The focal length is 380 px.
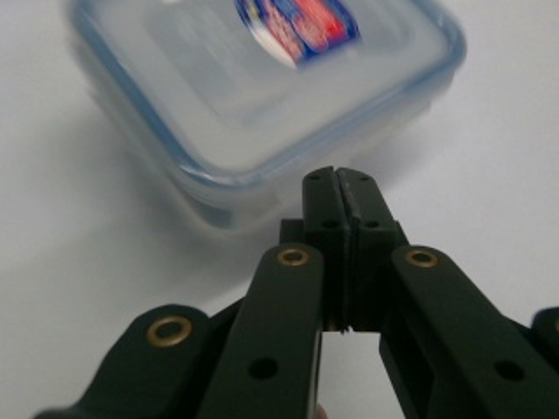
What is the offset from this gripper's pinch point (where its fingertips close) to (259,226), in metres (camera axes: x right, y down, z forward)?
(-0.026, 0.004, 0.040)

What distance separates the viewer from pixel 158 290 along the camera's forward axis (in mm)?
135

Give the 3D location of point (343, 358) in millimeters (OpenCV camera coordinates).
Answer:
(23, 53, 134)

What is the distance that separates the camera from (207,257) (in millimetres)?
142

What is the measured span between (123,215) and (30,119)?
0.174 ft

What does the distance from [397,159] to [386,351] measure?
0.365 feet

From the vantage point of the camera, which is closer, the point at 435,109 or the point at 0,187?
the point at 0,187

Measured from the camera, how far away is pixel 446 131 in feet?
0.603

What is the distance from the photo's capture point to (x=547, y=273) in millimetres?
162

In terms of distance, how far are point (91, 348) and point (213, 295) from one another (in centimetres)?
4.1

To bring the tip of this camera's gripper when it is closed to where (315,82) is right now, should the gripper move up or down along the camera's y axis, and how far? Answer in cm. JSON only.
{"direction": "up", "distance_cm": 4.4}

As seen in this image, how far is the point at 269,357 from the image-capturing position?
0.054 m

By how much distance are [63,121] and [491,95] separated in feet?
0.684

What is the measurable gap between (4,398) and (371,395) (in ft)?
0.375

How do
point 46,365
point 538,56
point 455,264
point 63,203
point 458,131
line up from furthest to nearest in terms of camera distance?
point 538,56
point 458,131
point 63,203
point 46,365
point 455,264

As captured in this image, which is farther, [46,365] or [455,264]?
[46,365]

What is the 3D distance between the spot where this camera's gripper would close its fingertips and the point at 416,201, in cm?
6.9

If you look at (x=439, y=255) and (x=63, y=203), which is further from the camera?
(x=63, y=203)

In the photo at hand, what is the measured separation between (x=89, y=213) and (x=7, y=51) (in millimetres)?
81

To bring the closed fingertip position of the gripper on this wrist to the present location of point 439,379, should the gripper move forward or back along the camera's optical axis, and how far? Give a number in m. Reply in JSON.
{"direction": "back", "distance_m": 0.055}

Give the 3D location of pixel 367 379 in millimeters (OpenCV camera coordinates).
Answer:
(32, 61, 133)

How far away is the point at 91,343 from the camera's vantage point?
0.419 ft

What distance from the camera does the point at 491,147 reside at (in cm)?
18.5

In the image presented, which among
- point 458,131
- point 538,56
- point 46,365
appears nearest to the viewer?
point 46,365

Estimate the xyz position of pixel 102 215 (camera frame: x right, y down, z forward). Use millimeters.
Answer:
(-65, 2, 145)

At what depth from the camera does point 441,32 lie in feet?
0.469

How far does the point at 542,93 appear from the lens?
8.20 inches
